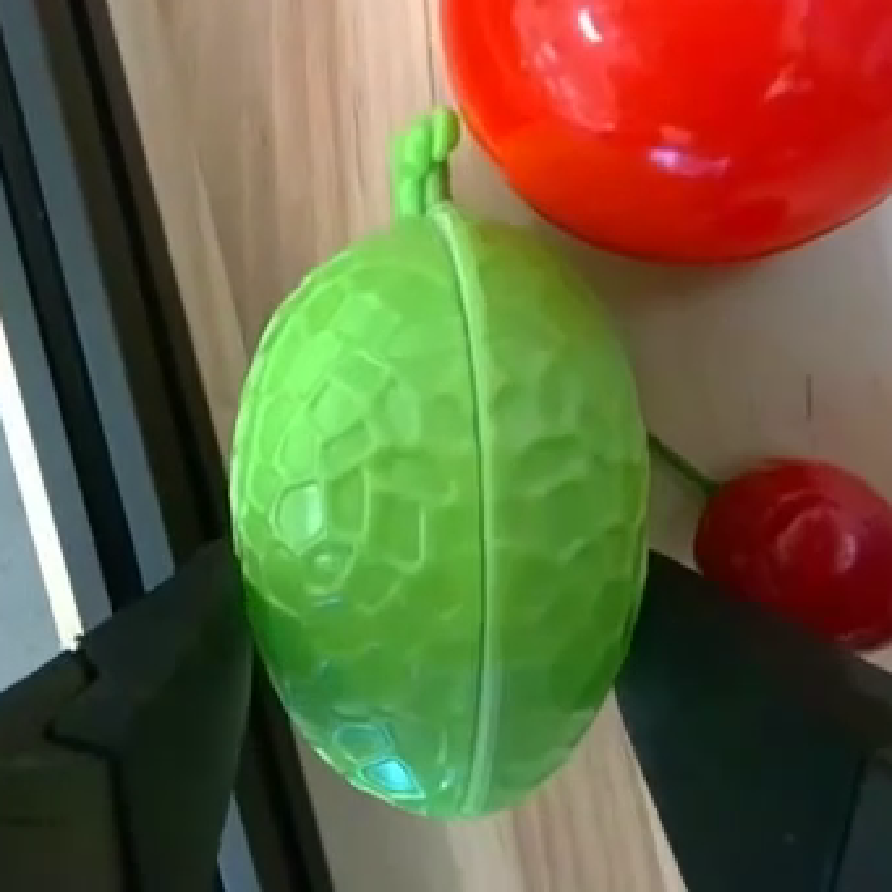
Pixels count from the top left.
Operator: How would the gripper need to translate, in its own coordinates, for its tips to touch the red tomato located at [712, 95]? In centimeters, please. Format: JSON Count right and down and forward as positive.
Robot: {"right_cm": 2.1, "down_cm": -5.8, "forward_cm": -1.8}
Operator: What's the fingertip-to-target distance if the target is the bumpy green egg-shaped toy fruit? In centimeters, please. Format: JSON
Robot: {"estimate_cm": 3.6}
